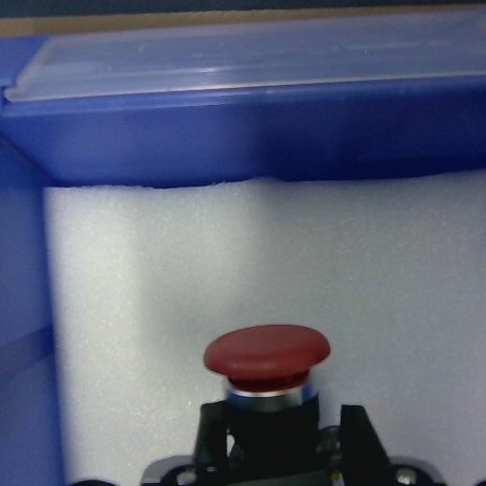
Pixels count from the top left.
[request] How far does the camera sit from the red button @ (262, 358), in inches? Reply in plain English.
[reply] The distance between the lens and the red button @ (262, 358) is 5.8 inches.
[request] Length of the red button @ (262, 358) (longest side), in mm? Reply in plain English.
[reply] Taking its longest dimension, the red button @ (262, 358) measures about 38 millimetres.
